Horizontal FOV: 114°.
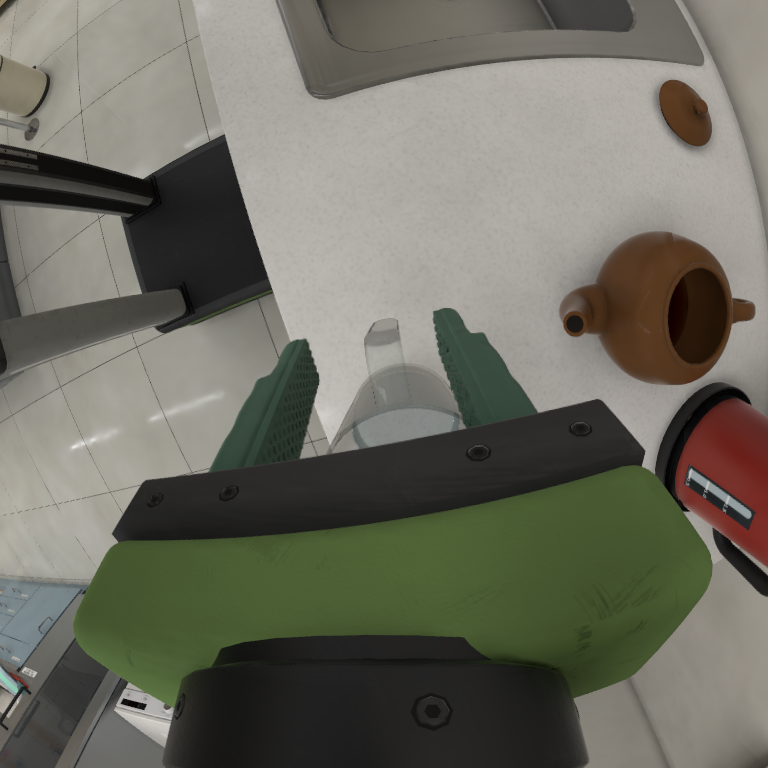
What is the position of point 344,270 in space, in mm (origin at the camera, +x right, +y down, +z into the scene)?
(-36, -104, 340)

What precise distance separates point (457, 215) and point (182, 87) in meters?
1.44

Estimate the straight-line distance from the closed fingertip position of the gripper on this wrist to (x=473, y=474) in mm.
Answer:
127

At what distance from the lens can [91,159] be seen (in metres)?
1.07

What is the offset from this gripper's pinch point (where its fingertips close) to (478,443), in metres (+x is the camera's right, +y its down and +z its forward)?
(0.023, 0.029, -0.114)

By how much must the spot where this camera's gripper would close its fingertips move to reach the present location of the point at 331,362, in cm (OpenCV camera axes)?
(-4.5, -0.2, 18.0)

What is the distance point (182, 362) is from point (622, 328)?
141.3 cm

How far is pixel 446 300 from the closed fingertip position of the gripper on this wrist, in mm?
183

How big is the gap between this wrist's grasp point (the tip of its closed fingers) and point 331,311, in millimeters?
179

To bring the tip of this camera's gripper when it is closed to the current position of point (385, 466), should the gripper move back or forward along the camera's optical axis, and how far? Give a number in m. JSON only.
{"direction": "back", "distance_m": 0.114}

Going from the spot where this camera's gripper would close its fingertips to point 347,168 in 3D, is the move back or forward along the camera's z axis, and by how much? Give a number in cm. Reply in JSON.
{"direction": "forward", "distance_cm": 12.7}

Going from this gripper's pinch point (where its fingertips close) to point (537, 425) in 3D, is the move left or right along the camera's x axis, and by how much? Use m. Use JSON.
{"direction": "right", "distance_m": 0.035}

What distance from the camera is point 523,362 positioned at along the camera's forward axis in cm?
36.1

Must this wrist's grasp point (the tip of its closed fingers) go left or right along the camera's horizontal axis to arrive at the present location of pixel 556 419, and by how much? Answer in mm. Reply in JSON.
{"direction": "right", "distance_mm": 39}

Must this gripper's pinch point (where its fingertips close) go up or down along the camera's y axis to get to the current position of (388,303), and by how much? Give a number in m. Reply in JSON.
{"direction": "up", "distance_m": 0.056}

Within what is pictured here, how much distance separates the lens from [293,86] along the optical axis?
0.939ft

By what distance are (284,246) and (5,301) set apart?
74.72 inches

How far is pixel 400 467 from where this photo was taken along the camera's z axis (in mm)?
70

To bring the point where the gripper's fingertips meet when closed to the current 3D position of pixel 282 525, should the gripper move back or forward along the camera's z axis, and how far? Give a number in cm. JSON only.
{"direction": "back", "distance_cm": 12.3}

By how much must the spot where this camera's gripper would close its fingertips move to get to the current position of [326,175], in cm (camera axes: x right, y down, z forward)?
(-4.8, -17.3, 13.0)
